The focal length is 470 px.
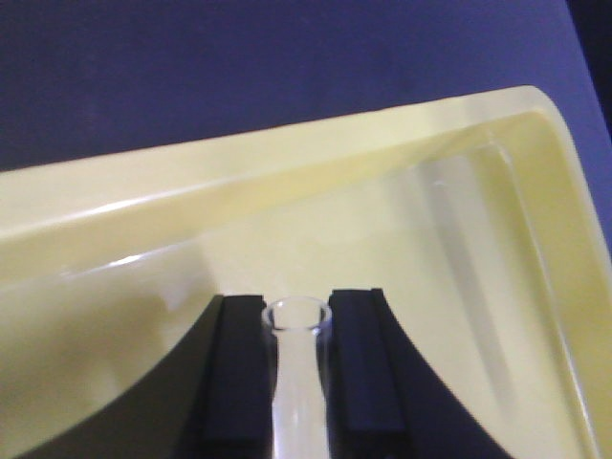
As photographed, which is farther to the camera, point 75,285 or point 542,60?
point 542,60

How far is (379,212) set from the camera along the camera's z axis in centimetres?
23.1

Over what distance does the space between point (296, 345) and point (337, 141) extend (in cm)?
9.7

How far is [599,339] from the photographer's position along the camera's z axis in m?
0.281

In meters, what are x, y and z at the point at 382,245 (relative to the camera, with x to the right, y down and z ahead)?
(0.043, 0.017, 0.229)

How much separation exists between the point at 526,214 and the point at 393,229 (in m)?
0.105

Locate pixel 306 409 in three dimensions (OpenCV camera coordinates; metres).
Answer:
(0.003, 0.051, 0.122)

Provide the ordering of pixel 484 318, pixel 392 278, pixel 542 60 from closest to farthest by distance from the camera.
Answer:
pixel 392 278 < pixel 484 318 < pixel 542 60

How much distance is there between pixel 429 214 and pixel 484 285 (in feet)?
0.185

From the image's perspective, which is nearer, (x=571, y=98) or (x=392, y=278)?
(x=392, y=278)

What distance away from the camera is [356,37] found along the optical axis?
0.246 meters

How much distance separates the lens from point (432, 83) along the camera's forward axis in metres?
0.277

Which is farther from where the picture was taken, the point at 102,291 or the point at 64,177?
the point at 102,291

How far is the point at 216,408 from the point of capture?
0.248 ft

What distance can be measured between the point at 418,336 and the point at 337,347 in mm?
155

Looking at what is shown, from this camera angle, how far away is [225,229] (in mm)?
181

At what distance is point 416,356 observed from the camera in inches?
3.49

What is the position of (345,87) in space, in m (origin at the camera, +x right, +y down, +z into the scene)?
(0.025, -0.061, 0.235)

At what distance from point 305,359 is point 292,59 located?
6.03 inches

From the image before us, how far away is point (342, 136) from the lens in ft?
0.601

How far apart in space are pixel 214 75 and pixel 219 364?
13.5cm

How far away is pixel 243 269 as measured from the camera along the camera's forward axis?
7.18 inches

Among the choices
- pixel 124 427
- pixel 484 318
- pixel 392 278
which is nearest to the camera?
pixel 124 427
